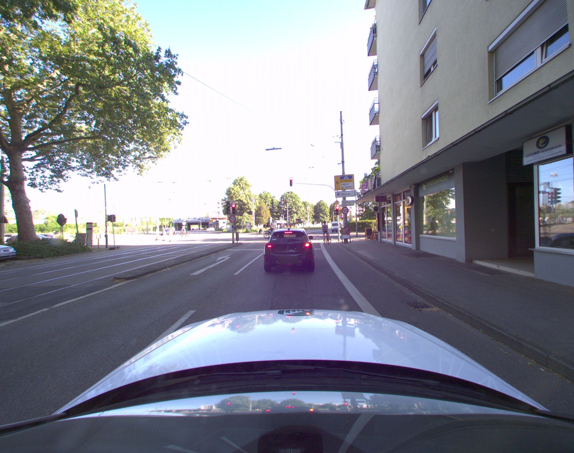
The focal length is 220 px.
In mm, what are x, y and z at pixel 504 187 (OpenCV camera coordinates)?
(6826, -1201, 6694)

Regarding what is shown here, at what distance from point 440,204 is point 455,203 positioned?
258 cm

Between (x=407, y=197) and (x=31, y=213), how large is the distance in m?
23.4

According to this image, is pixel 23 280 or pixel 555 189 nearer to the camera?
pixel 555 189

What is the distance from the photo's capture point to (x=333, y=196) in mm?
17566

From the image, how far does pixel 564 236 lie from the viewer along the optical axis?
13.8 feet

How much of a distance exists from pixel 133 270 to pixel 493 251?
1154 cm

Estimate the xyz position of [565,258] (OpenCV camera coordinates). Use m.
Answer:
(5.48, 0.63, 4.17)

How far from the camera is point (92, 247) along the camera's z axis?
17943 millimetres

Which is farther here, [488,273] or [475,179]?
[475,179]

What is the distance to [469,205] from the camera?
6.86 metres

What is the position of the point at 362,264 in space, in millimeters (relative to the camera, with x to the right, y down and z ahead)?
(2852, 1427, 8230)

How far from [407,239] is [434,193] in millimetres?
2869

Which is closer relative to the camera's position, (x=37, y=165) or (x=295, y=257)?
(x=295, y=257)

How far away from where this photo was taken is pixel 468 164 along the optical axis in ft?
22.5

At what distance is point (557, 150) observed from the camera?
4124 mm

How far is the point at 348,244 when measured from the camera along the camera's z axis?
15.3m

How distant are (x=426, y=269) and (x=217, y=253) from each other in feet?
34.0

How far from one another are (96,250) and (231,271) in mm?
16591

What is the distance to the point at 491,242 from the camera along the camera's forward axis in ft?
22.3

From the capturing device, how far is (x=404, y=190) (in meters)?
11.8

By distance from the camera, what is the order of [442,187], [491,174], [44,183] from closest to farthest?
1. [491,174]
2. [442,187]
3. [44,183]

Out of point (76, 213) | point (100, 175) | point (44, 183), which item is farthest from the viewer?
point (100, 175)
